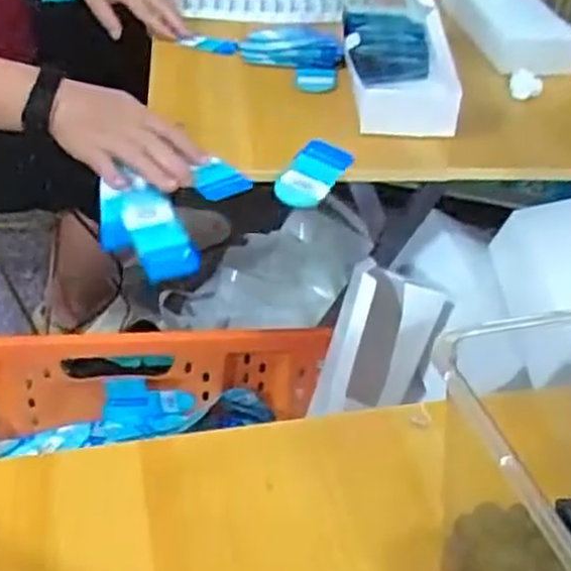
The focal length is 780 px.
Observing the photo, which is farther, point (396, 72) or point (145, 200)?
point (396, 72)

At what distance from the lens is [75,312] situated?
1.22 m

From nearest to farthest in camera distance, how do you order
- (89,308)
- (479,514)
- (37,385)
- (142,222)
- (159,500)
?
(479,514), (159,500), (142,222), (37,385), (89,308)

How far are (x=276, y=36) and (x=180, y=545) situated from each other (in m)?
0.74

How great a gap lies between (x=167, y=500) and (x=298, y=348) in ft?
1.62

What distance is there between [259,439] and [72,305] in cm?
81.8

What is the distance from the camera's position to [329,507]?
0.43 meters

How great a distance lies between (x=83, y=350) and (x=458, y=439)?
56.9 centimetres

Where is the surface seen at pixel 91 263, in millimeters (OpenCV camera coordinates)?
(-294, -33, 1174)

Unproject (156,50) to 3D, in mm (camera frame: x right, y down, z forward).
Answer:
(-168, -306, 1006)

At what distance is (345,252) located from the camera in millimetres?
1252

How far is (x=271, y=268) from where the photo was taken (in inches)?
50.95

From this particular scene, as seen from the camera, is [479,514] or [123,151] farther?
[123,151]

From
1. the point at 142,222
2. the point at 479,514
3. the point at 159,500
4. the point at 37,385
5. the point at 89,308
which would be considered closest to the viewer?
the point at 479,514

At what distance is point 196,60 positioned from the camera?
3.265ft

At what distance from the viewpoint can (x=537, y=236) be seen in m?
0.82

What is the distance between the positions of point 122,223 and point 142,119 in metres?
0.10

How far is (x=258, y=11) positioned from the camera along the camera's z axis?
3.394 ft

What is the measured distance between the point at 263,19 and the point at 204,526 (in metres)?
0.79

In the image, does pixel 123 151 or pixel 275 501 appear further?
pixel 123 151

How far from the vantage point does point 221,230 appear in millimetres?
1577

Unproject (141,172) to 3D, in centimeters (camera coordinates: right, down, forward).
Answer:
(-13.6, -10.7, 73.2)

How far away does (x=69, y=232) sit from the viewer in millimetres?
1148
